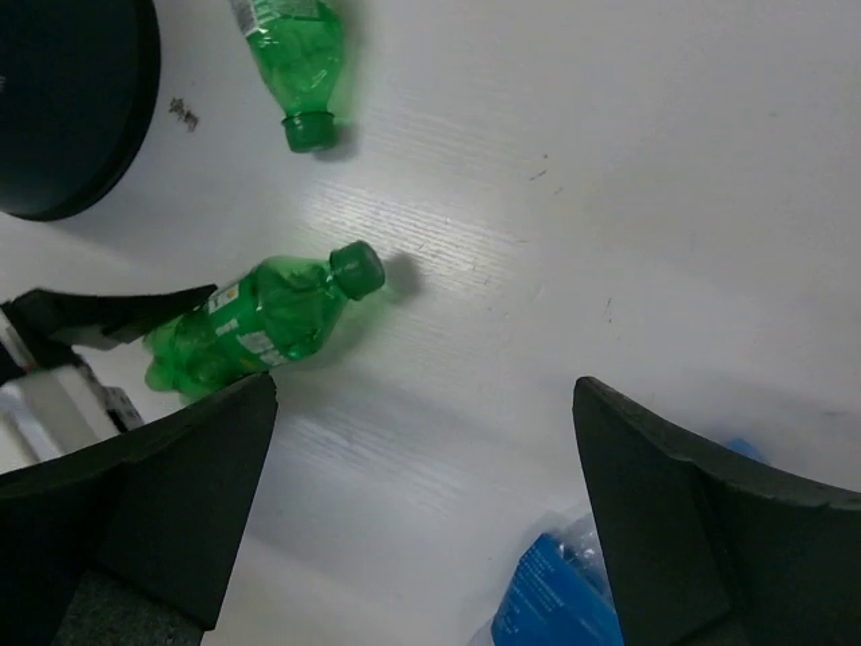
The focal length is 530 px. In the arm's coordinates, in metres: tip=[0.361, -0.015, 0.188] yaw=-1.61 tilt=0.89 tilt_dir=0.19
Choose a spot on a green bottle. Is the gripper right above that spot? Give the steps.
Green bottle: at (271, 319)
Spot straight below the gripper: (516, 348)
Gap right in the image ≈ -0.127 m
Gap up in the image ≈ 0.018 m
Image right, in the arm's axes = (cos(yaw), sin(yaw)) = (cos(-1.61), sin(-1.61)) = (-0.039, -0.999)
Image up, in the arm's axes = (-sin(yaw), cos(yaw)) = (0.999, -0.039)
Move = gap right * image right + gap up * image up = -0.127 * (-0.039, -0.999) + 0.018 * (0.999, -0.039) = (0.023, 0.126) m
Target = tip + move = (0.361, -0.015) + (0.023, 0.126) = (0.384, 0.111) m
Distance to move = sqrt(0.023^2 + 0.126^2) = 0.128 m
Lined up (within 0.02 m)? 0.128 >= 0.02, so no
